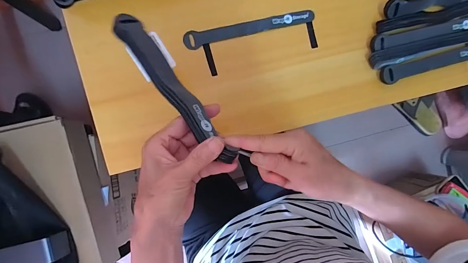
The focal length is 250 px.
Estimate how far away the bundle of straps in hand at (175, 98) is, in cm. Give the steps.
Edges: (117, 15), (230, 162)
Actual size ~ 19.1 cm
Size in pixels = sqrt((230 - 117)**2 + (162 - 15)**2) = 185 px
Distance from the camera = focal length * actual size / size in pixels = 250 * 19.1 / 185 = 25.8 cm
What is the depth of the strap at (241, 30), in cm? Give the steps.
Edges: (183, 35), (314, 32)
Actual size ~ 19.8 cm
Size in pixels = sqrt((314 - 183)**2 + (35 - 32)**2) = 131 px
Distance from the camera = focal length * actual size / size in pixels = 250 * 19.8 / 131 = 37.8 cm
